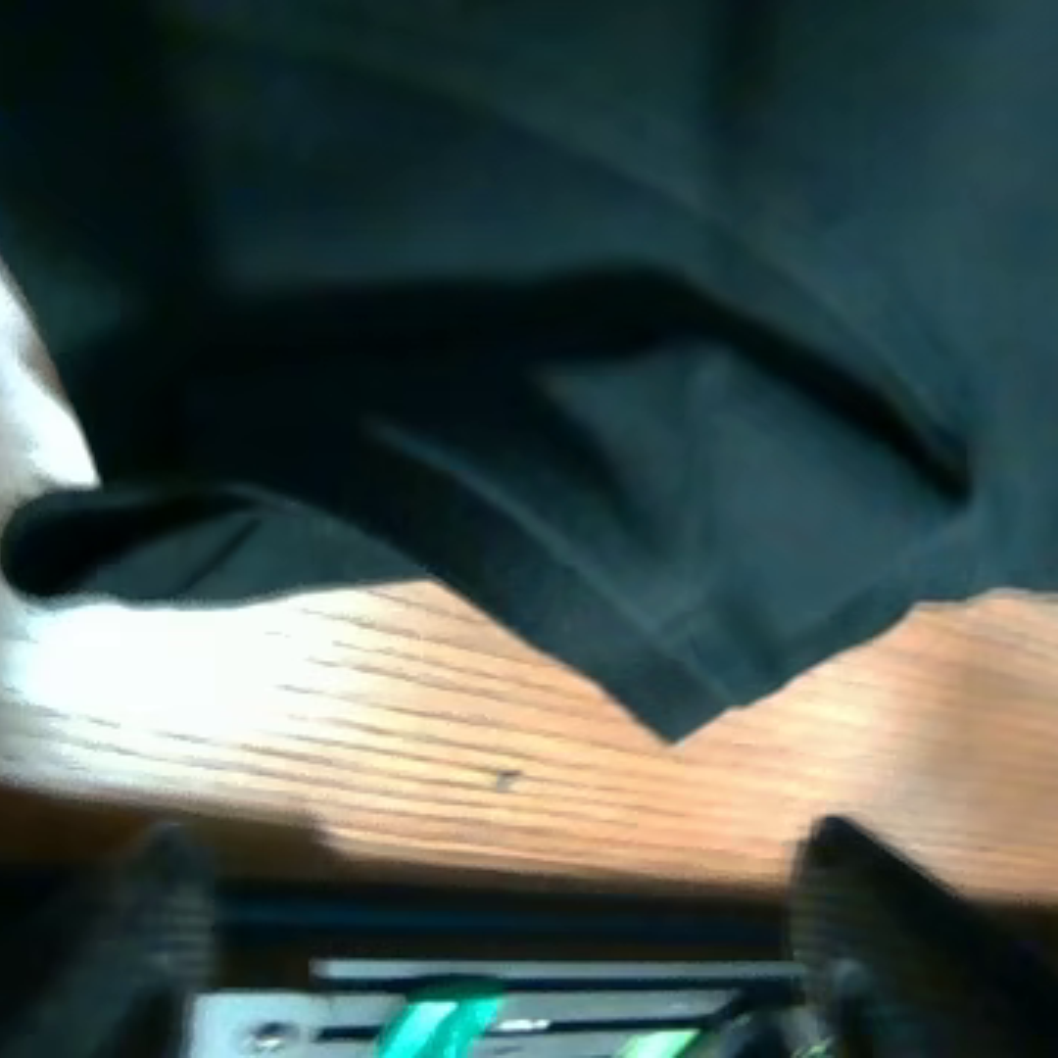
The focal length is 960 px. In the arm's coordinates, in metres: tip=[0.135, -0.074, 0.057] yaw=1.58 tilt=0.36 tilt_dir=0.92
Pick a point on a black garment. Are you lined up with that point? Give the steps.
Black garment: pixel (715, 321)
Going straight down, the gripper lands at: (370, 472)
Error right in the picture ≈ 0.054 m
Error up in the picture ≈ 0.020 m
Picture right, in the arm's axes = (cos(yaw), sin(yaw)) = (cos(1.58), sin(1.58)) = (-0.009, 1.000)
Picture up, in the arm's axes = (-sin(yaw), cos(yaw)) = (-1.000, -0.009)
Move = error right * picture right + error up * picture up = 0.054 * (-0.009, 1.000) + 0.020 * (-1.000, -0.009) = (-0.020, 0.054) m
Goal = tip + move = (0.135, -0.074) + (-0.020, 0.054) = (0.115, -0.020) m
Distance to move = sqrt((-0.020)^2 + 0.054^2) = 0.058 m
Lined up (within 0.02 m)? 0.058 >= 0.02, so no
